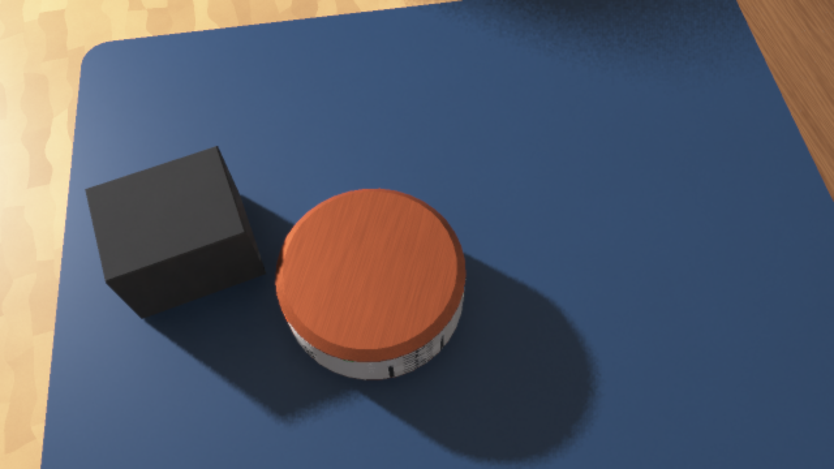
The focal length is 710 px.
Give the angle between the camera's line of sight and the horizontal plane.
62°.

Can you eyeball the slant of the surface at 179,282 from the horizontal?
90°.

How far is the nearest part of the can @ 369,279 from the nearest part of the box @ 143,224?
0.5 in.

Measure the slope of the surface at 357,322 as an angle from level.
0°.

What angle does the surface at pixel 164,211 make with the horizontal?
0°.

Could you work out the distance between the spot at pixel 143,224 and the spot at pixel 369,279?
4.1 in.

